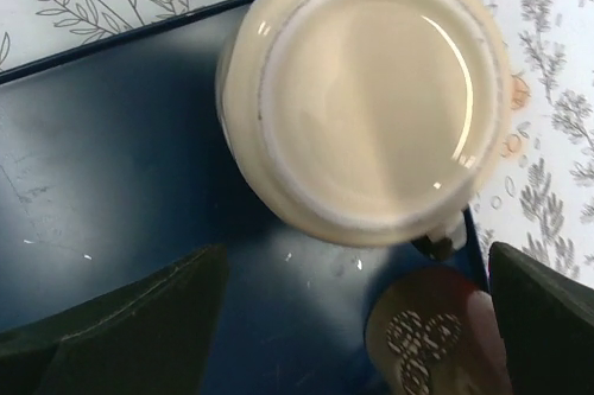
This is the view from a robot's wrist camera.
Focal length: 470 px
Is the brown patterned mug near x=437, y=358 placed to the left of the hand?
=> no
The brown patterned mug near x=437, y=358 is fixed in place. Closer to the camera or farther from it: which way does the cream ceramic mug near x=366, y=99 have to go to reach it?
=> farther
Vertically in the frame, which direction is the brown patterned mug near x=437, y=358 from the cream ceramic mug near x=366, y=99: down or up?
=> down
